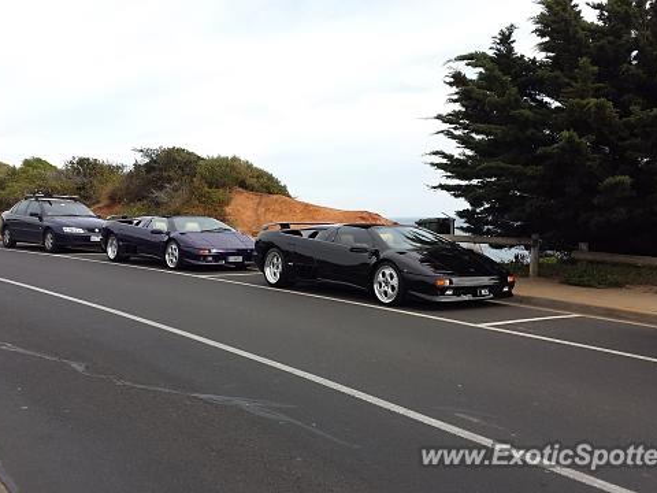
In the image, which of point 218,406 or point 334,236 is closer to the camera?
point 218,406

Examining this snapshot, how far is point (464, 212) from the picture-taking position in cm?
1540

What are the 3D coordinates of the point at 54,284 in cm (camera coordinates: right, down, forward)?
(-472, 65, 1197)

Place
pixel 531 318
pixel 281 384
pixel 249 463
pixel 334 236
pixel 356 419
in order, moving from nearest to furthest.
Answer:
pixel 249 463 → pixel 356 419 → pixel 281 384 → pixel 531 318 → pixel 334 236

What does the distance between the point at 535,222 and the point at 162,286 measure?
6958 mm

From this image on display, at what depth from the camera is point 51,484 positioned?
385 centimetres

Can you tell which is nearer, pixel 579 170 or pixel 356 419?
pixel 356 419

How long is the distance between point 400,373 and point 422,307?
4102 millimetres

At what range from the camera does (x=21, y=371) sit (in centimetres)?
614

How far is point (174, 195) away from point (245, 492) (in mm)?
26759

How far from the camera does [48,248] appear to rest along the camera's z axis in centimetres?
1938

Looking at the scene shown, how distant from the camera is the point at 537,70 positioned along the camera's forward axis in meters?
13.2

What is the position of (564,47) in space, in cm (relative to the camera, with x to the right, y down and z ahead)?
(420, -354, 1259)

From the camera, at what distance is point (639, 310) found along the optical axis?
968 centimetres

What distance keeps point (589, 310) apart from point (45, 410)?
7682 mm

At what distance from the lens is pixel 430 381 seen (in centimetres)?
595

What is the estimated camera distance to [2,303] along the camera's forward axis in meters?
9.84

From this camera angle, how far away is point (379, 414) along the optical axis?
16.5 ft

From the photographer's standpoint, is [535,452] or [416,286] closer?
[535,452]

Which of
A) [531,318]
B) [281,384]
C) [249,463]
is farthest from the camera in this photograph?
[531,318]

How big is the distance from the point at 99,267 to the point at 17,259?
9.75 feet

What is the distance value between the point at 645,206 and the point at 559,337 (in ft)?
14.9

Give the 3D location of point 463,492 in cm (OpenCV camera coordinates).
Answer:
(72, 132, 379)
